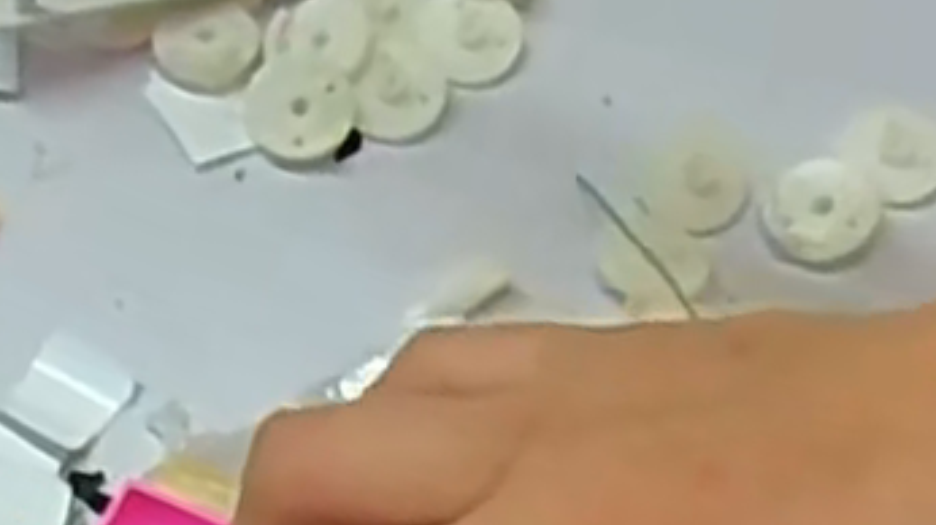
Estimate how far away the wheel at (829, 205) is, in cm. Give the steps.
Opposite edges: (760, 212), (884, 212)
True span ≈ 2.6 cm
Span in pixels = 884 - 760 = 124 px
Focal length ≈ 1800 px
Distance from the camera = focal length · true span / span in pixels = 1800 · 2.6 / 124 = 37.7 cm
